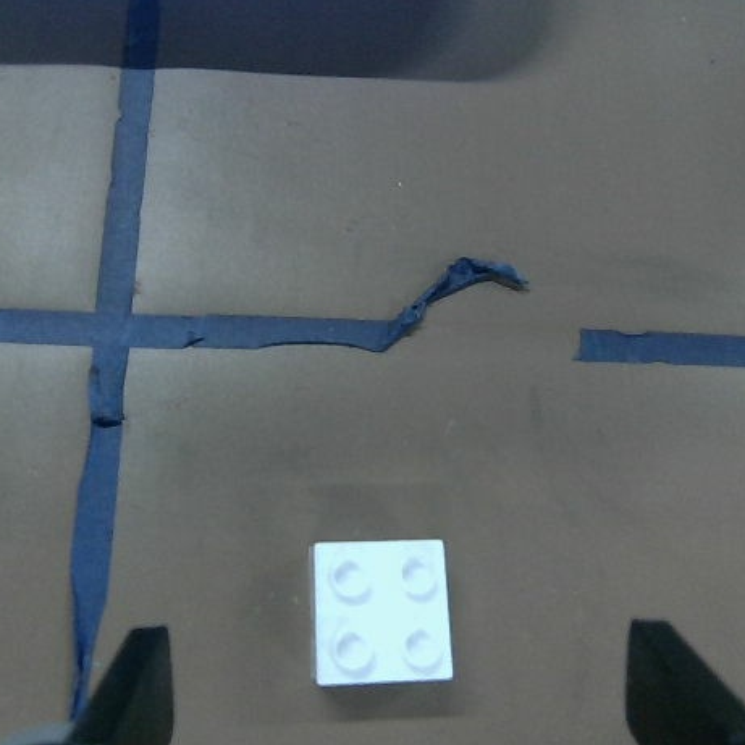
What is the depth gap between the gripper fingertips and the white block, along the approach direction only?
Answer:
0.8 inches
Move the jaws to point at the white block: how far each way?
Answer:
0.1 inches to the left and 0.2 inches up
